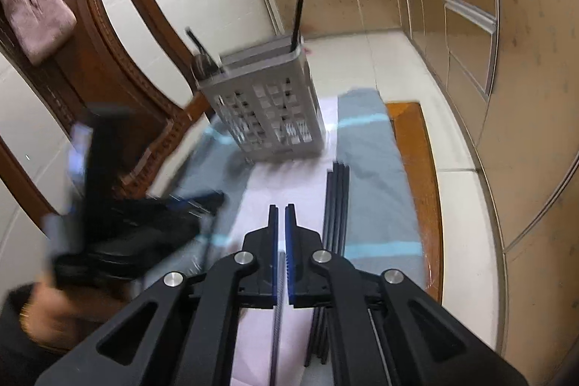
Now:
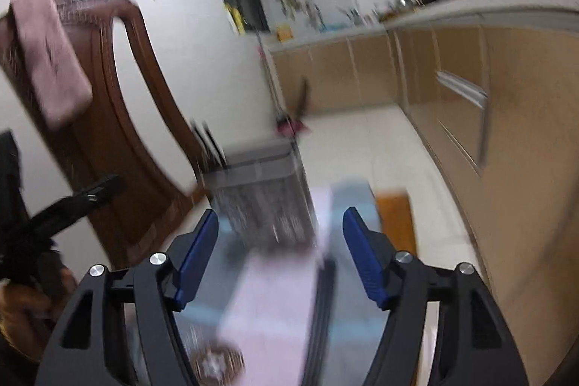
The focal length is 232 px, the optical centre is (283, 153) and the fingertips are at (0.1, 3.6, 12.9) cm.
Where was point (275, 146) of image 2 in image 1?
[275, 40]
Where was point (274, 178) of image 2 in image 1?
[274, 65]
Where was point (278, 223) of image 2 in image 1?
[280, 121]
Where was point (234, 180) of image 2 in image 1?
[229, 76]
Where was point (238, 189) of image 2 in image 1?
[234, 87]
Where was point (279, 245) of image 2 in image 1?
[285, 155]
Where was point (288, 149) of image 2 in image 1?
[289, 41]
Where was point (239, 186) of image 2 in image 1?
[235, 82]
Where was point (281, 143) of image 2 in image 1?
[282, 37]
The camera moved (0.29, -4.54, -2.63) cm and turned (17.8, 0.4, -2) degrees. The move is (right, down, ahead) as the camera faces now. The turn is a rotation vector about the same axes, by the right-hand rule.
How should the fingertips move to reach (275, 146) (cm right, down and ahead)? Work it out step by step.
Match in image 1: (275, 40)
Lens distortion: too large to triangulate
Depth: about 35.0 cm
Right of the camera = (x - centre x) * depth / focal length = (275 - 283) * 35.0 / 232 = -1.2 cm
Down from the camera = (y - centre y) * depth / focal length = (146 - 153) * 35.0 / 232 = -1.1 cm
From the fingertips = (right, down, depth) - fingertips = (-1.2, -1.1, 35.0) - (0.1, 3.6, 12.9) = (-1.3, -4.7, 22.1) cm
Would closing now pinch that exact spot? no
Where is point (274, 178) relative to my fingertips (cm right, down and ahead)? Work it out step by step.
Match in image 1: (274, 65)
Lens distortion: small
With the camera's turn undone = (274, 65) rotated by (-17.8, -0.4, 2) degrees = (275, 141)
Parallax in y = 141 - 178 = -37 px
Pixels from centre = 141 - 153 = -12 px
Depth = (focal length * move down - pixels from centre * move ahead) / parallax = (232 * (-4.54) - (-12) * (-2.63)) / (-37) = (-1053.28 - 31.56) / (-37) = -1084.84 / (-37) = 29.3 cm
Right of the camera = (x - centre x) * depth / focal length = (274 - 283) * 29.3 / 232 = -1.1 cm
Down from the camera = (y - centre y) * depth / focal length = (178 - 153) * 29.3 / 232 = 3.2 cm
From the fingertips = (right, down, depth) - fingertips = (-1.1, 3.2, 29.3) - (0.1, 3.6, 12.9) = (-1.2, -0.4, 16.4) cm
Would closing now pinch that exact spot? no
